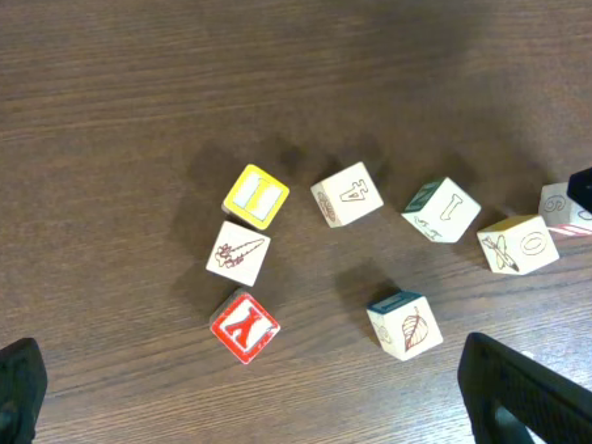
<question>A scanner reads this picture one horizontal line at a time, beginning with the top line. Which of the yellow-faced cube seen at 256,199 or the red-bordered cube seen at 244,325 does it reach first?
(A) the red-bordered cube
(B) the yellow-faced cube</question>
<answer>B</answer>
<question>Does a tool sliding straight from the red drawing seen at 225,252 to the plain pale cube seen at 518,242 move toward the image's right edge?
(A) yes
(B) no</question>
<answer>A</answer>
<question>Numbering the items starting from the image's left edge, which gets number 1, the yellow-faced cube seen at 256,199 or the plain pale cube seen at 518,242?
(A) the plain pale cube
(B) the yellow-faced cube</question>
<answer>B</answer>
